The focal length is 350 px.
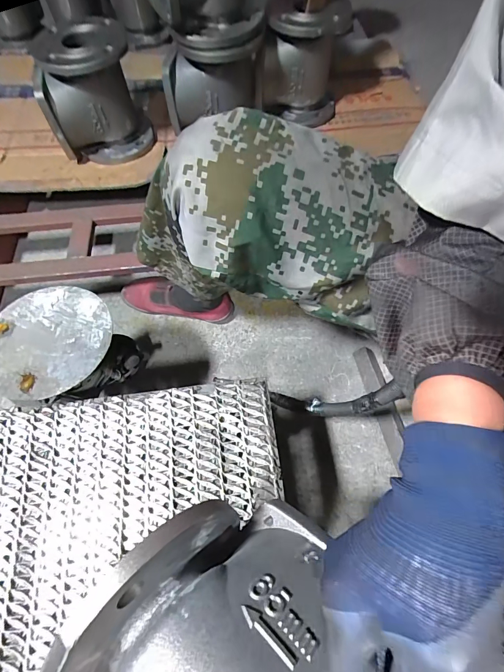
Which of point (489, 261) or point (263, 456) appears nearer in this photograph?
point (489, 261)

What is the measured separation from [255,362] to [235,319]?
107 mm

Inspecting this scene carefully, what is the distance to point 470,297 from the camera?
0.655 feet

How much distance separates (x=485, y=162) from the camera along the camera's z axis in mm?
183

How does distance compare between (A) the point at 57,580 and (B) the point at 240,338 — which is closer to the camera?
(A) the point at 57,580

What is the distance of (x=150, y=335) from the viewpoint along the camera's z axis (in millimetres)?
726

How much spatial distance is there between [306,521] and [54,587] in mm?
287

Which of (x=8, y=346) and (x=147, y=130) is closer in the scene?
(x=8, y=346)

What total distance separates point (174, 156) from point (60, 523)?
0.415m

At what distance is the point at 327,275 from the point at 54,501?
40.6 centimetres

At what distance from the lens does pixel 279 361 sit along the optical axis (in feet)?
2.327

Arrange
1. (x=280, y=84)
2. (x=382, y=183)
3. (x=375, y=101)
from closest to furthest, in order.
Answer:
(x=382, y=183), (x=280, y=84), (x=375, y=101)

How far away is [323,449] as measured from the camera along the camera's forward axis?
0.628 meters

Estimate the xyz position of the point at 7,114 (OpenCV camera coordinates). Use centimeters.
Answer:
(-58.9, -53.2, 83.2)

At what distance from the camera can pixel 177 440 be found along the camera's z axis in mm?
440

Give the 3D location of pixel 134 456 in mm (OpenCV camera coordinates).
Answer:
(-147, 151, 432)

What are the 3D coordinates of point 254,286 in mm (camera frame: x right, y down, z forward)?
(2, -55, 379)

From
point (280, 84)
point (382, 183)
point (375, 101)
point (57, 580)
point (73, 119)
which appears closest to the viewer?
point (382, 183)

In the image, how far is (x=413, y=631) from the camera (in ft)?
0.463

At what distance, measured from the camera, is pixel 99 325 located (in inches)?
18.37

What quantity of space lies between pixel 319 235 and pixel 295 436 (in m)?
0.428

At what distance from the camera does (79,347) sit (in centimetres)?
44.8

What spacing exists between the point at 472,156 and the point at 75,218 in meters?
0.711
